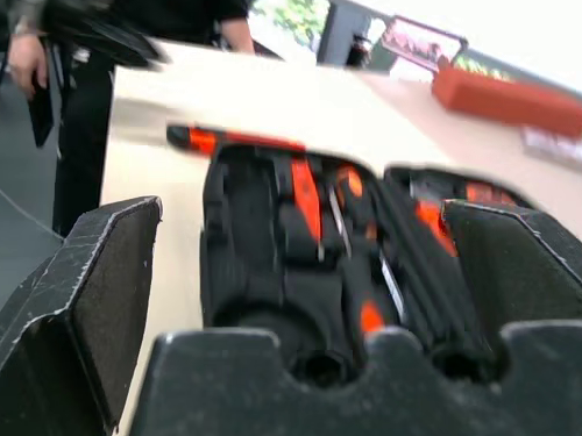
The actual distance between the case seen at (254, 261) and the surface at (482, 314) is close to 21 centimetres.
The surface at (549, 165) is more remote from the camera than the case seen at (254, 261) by 35 centimetres.
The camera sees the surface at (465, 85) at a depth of 69 centimetres.
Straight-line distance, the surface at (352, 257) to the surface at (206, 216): 10 centimetres.
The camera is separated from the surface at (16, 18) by 39 centimetres.
